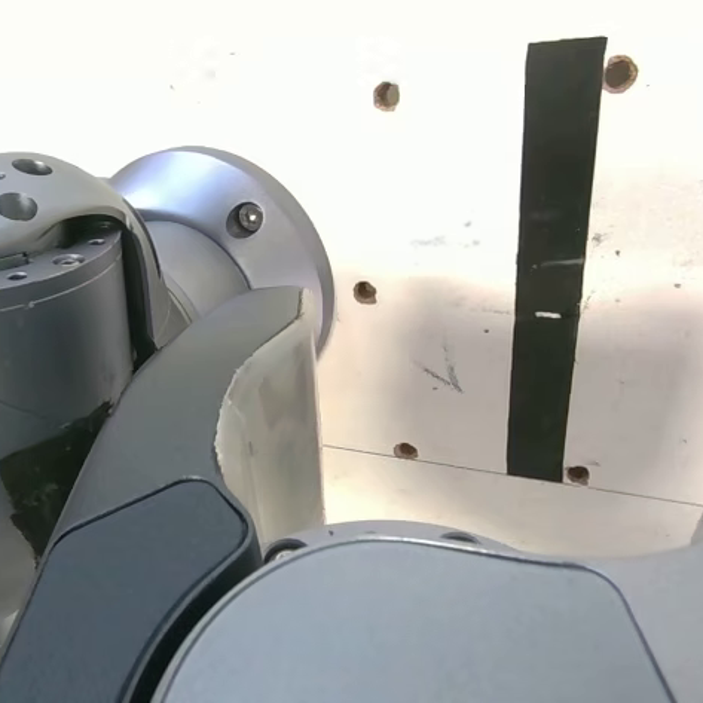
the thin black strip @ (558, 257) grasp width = 2 centimetres
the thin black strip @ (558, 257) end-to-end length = 15 centimetres
